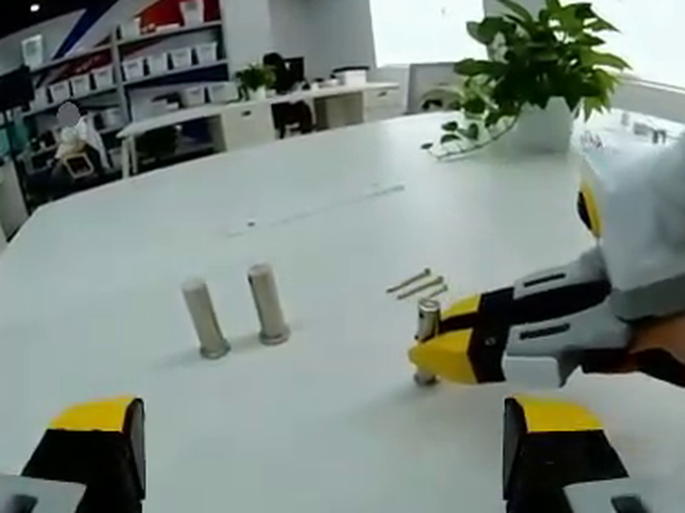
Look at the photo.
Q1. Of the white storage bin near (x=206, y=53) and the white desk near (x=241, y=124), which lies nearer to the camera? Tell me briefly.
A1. The white desk.

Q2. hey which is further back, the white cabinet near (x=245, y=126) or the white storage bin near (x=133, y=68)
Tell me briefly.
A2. The white storage bin is the more distant one.

